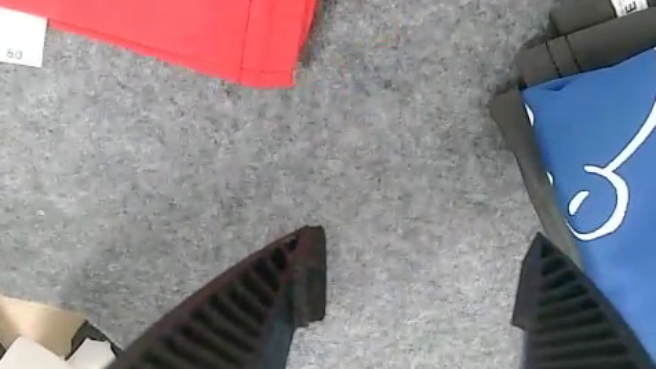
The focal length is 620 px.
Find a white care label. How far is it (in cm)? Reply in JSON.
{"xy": [19, 33], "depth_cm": 21.1}
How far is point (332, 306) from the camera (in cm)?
25.3
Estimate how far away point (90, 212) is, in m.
0.235
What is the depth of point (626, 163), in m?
0.196
